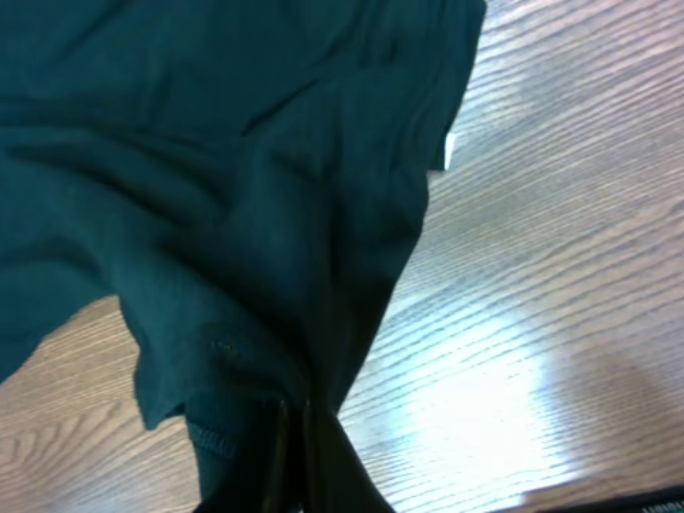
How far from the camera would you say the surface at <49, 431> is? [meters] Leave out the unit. 0.445
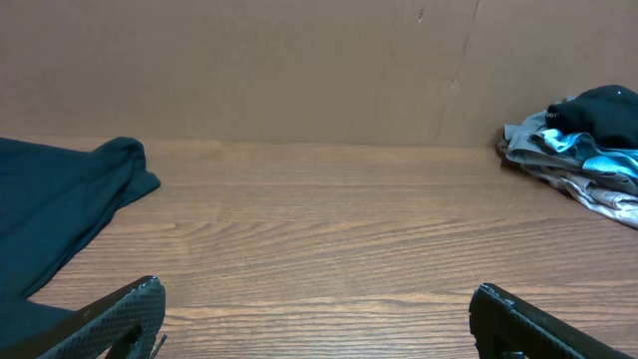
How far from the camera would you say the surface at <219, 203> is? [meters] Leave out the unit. 0.422
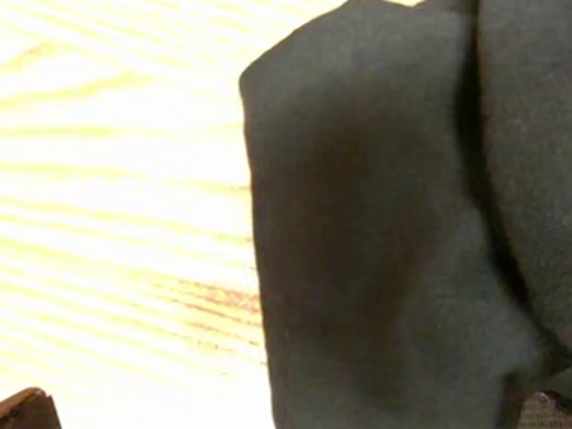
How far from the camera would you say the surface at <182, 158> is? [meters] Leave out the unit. 0.159
